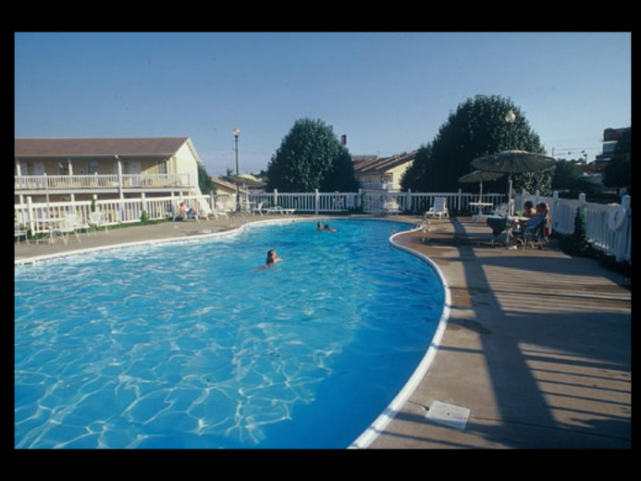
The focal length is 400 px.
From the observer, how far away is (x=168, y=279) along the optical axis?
31.7 feet

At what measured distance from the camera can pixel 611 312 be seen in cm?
521

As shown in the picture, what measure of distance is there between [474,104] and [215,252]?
17.1m

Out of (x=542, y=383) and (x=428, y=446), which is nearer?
(x=428, y=446)

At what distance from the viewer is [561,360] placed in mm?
3838

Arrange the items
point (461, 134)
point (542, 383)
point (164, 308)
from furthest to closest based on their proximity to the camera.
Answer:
point (461, 134) > point (164, 308) > point (542, 383)

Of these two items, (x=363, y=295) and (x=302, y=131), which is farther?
(x=302, y=131)

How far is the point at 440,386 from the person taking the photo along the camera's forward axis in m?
3.36

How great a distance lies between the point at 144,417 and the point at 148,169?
96.1 ft

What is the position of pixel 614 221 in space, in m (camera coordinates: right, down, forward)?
(5.96, -0.38, 8.11)

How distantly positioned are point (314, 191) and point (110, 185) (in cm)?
1379

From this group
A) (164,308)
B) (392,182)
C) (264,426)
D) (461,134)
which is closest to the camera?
(264,426)

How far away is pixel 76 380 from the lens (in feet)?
16.7

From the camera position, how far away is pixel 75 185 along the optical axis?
89.2 ft

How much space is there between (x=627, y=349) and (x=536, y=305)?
1.49m

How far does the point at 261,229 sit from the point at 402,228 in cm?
655

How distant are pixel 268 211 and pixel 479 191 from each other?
12327mm

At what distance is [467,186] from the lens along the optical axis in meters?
22.6

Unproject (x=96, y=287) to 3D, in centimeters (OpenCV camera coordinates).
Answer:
(-500, 104, 901)

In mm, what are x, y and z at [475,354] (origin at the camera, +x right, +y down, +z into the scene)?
(1547, 1137, 3991)

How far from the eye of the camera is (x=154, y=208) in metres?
20.3

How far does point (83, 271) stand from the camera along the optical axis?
10.2m

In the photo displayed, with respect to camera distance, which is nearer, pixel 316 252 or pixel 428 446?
pixel 428 446
